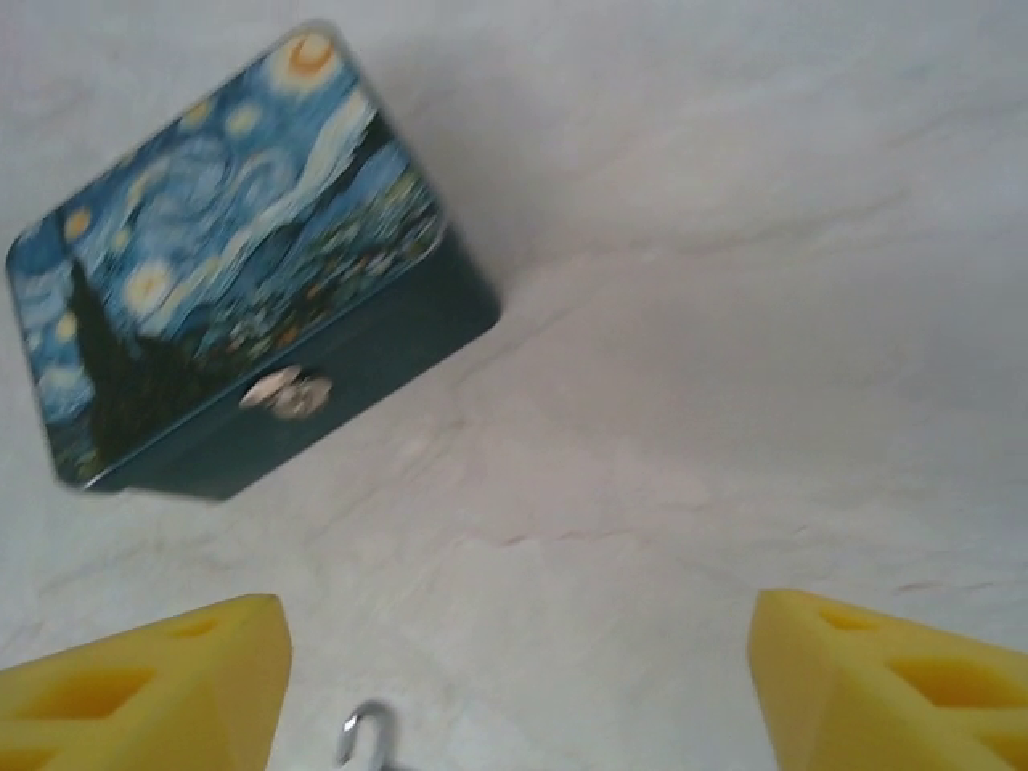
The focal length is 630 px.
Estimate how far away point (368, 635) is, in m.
0.259
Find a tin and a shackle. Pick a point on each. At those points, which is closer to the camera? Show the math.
Tin: at (225, 346), depth ~ 22.4 cm
Shackle: at (367, 733), depth ~ 24.8 cm
Depths: 22.4 < 24.8
Closer to the camera: tin
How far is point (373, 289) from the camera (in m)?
0.213
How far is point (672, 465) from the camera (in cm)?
24.3
